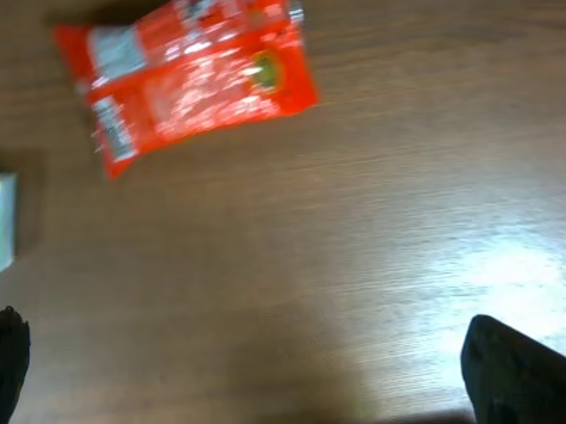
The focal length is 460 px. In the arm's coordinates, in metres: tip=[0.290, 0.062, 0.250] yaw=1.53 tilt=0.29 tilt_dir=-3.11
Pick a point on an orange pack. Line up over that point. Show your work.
Orange pack: at (193, 72)
Spot straight below the gripper: (251, 168)
Offset right in the picture ≈ -0.039 m
Offset up in the picture ≈ 0.069 m
Picture right, in the arm's axes = (cos(yaw), sin(yaw)) = (cos(1.53), sin(1.53)) = (0.041, 0.999)
Picture up, in the arm's axes = (-sin(yaw), cos(yaw)) = (-0.999, 0.041)
Move = offset right × picture right + offset up × picture up = -0.039 × (0.041, 0.999) + 0.069 × (-0.999, 0.041) = (-0.071, -0.036) m
Goal = tip + move = (0.290, 0.062) + (-0.071, -0.036) = (0.219, 0.026) m
Distance to move = √((-0.071)² + (-0.036)²) = 0.080 m
Already lined up (within 0.02 m)? 0.080 ≥ 0.02, so no
